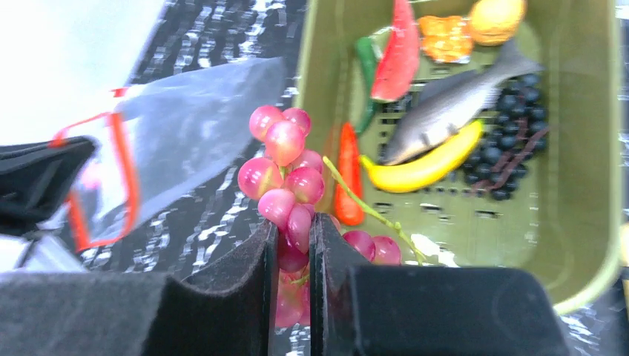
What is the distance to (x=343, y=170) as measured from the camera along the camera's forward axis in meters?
0.439

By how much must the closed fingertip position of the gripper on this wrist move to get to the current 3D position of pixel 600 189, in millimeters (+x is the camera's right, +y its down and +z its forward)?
(236, -11, 104)

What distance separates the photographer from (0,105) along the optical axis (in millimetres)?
569

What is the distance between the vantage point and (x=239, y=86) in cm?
54.8

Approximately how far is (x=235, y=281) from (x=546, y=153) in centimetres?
38.4

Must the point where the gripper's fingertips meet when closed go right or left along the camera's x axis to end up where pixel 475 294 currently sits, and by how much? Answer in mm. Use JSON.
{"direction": "right", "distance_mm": 24}

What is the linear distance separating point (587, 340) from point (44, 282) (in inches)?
19.30

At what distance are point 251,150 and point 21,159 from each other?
28.9 centimetres

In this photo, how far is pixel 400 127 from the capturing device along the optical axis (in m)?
0.407

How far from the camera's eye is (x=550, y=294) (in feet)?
0.847

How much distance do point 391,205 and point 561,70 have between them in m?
0.231

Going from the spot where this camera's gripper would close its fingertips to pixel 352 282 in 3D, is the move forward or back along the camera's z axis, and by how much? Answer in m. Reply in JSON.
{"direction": "back", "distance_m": 0.116}

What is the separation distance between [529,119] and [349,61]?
0.243 m

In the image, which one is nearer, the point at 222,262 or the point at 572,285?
the point at 222,262

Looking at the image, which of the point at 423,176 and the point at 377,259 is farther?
the point at 423,176

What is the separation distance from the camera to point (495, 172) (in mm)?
375

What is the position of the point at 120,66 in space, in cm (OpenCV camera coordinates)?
(-39.3, -23.3, 64.4)

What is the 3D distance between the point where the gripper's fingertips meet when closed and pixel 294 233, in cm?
2.7

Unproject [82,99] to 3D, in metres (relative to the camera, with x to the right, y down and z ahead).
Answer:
(-0.484, -0.170, 0.663)

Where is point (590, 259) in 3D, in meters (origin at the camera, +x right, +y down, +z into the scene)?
(0.213, 0.060, 0.246)

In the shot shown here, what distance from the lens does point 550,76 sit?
1.116ft

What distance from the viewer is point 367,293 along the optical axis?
0.105 ft

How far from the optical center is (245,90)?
1.787 ft

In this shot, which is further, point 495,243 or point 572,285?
point 495,243

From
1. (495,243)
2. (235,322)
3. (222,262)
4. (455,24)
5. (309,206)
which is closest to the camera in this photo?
(235,322)

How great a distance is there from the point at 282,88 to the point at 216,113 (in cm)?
12.6

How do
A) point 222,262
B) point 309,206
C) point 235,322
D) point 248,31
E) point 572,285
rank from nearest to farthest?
point 235,322 → point 222,262 → point 309,206 → point 572,285 → point 248,31
